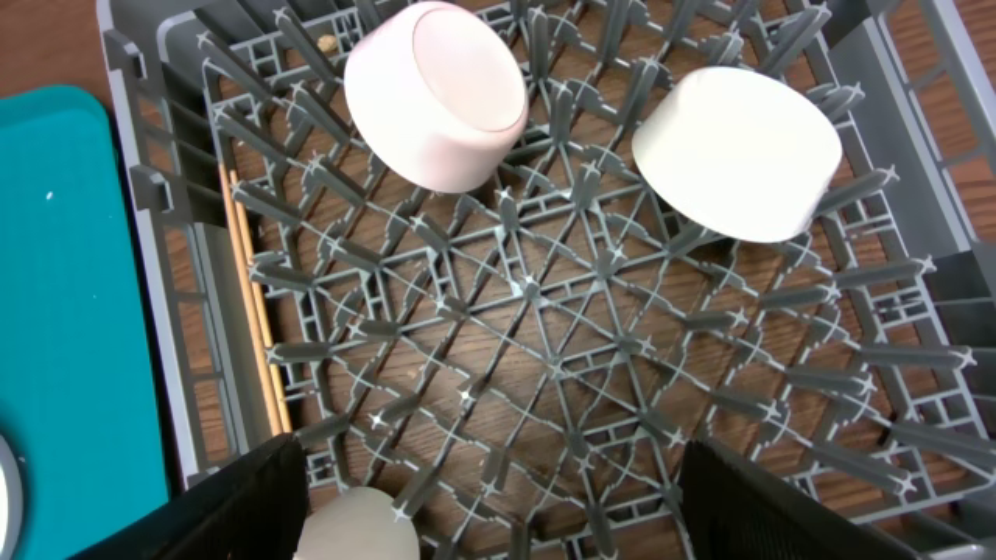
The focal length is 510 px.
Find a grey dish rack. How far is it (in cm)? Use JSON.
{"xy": [514, 311], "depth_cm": 37.3}
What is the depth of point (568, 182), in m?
0.377
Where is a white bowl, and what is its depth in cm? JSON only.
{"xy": [739, 153], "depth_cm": 26.9}
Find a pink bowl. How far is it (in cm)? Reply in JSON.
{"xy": [436, 94], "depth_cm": 27.7}
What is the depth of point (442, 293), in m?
0.368
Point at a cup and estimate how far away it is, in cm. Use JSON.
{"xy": [357, 528], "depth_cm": 28.7}
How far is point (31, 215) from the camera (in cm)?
41.9
